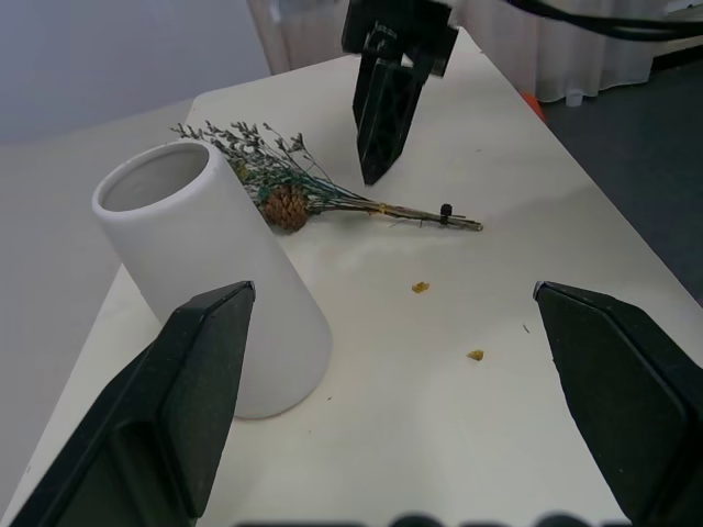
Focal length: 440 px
Which is at less depth: the surface at 426,307 or the cone vase at 210,276?
Answer: The cone vase at 210,276.
What's the length of the vector from the cone vase at 210,276 to the surface at 490,130 in mm?
Answer: Approx. 318 millimetres.
Q: distance between the surface at 426,307 and the surface at 488,211 in mm?
Answer: Approx. 101 millimetres.
What is the direct line distance between the surface at 197,260 and the surface at 394,37 in mm?
Answer: Approx. 163 millimetres.
Depth-wise, the surface at 197,260 or the surface at 477,262: which comes first?
Answer: The surface at 197,260.
